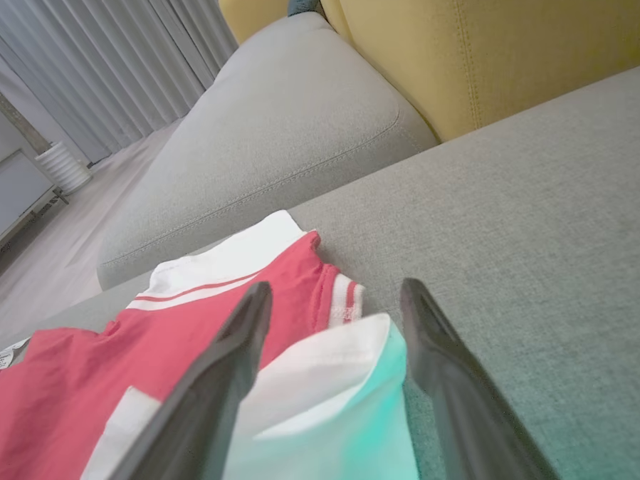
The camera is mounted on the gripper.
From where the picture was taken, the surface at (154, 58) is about 322.0 cm away.
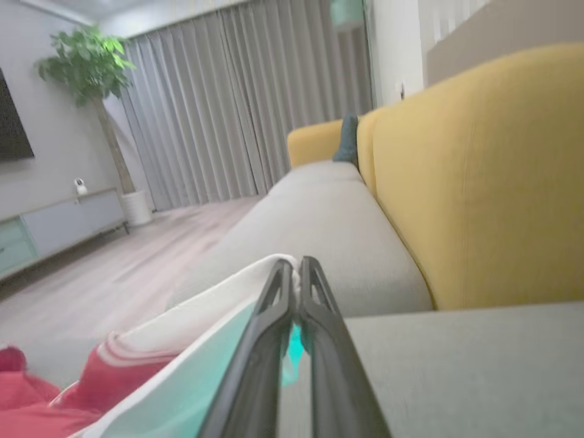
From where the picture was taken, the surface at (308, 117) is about 358.3 cm away.
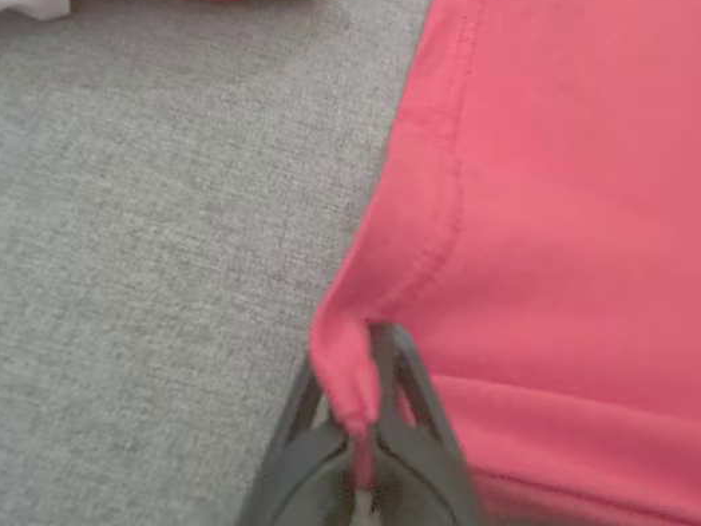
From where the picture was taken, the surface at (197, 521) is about 11.3 cm away.
